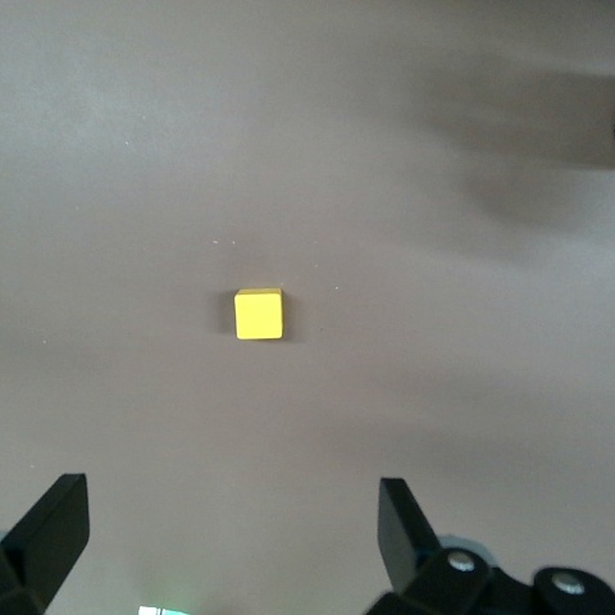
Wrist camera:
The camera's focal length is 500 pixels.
Q: The yellow block at (258, 306): lateral and vertical shift needed to align the TCP (inches)? Answer in a sentence.
A: In the wrist camera view, aligning the jaws with the yellow block at (258, 306) takes a move of 0.0 in to the right and 0.7 in up.
Q: Robot, how far forward along the gripper's pointing direction is the yellow block at (258, 306) from your fingertips (inches)? Answer in a sentence.
A: Depth-wise, along the approach, the yellow block at (258, 306) lies in front of the fingers by 15.1 in.
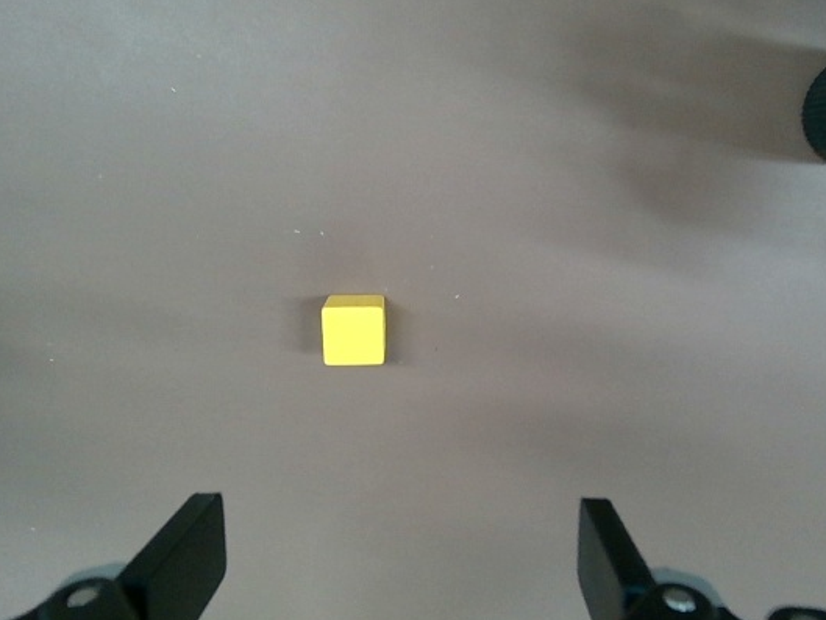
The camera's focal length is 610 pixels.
Q: The yellow block at (352, 317): lateral and vertical shift needed to align the TCP (inches)? Answer in a sentence.
A: In the wrist camera view, aligning the jaws with the yellow block at (352, 317) takes a move of 2.5 in to the left and 0.0 in up.
Q: Robot, how far forward along the gripper's pointing direction is the yellow block at (352, 317) from your fingertips (inches)? Answer in a sentence.
A: Depth-wise, along the approach, the yellow block at (352, 317) lies in front of the fingers by 13.1 in.
